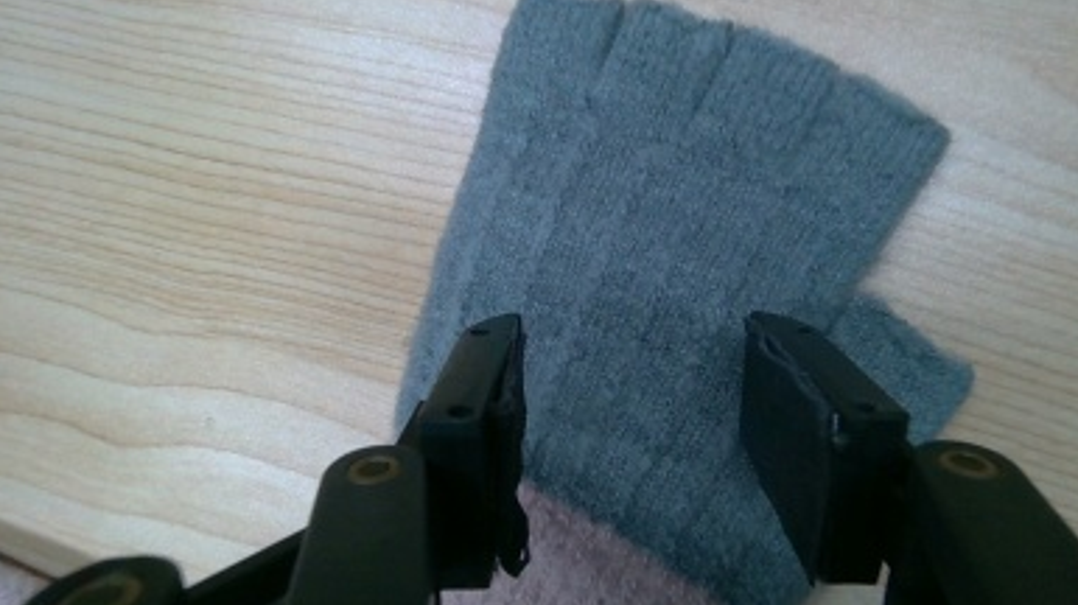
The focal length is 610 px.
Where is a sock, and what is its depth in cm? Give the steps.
Location: (709, 191)
Opposite edges: (548, 499), (827, 66)
Span in pixels = sqrt((827 - 548)**2 + (499 - 66)**2) = 515 px
Actual span ~ 10.2 cm
Depth = focal length * actual span / span in pixels = 610 * 10.2 / 515 = 12.1 cm
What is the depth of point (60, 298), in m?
0.148
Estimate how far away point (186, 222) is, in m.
0.145
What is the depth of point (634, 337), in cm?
12.5
